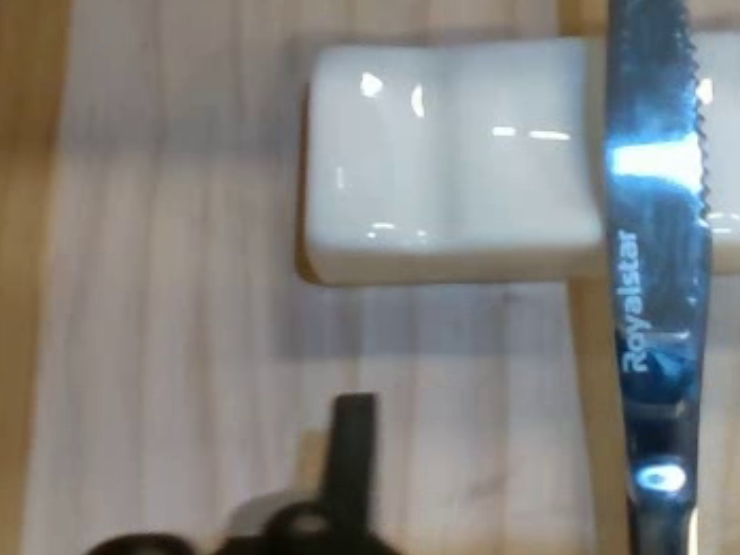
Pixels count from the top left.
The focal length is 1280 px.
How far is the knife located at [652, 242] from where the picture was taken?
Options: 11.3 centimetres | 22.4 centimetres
22.4 centimetres
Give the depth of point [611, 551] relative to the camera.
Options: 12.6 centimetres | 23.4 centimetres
23.4 centimetres
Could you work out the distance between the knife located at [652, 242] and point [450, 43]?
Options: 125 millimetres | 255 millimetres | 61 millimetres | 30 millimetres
61 millimetres
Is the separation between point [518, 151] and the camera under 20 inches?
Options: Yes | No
Yes
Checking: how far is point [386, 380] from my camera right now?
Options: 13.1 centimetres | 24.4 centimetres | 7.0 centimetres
24.4 centimetres
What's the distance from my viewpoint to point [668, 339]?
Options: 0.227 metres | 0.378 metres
0.227 metres
